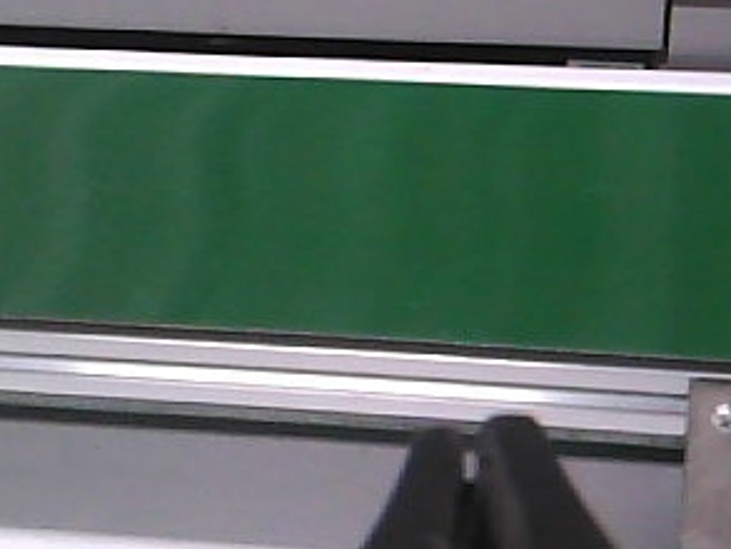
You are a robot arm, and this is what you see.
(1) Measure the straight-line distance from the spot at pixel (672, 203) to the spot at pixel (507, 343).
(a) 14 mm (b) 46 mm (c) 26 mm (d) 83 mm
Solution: d
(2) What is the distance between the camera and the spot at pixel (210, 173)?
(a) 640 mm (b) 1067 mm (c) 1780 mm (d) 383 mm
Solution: d
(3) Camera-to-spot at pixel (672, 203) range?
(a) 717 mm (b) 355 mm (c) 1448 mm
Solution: b
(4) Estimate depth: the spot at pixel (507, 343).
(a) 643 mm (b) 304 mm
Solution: b
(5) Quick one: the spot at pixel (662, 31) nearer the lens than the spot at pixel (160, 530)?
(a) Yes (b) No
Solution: b
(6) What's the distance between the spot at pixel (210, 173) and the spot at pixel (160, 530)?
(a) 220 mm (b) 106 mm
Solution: b
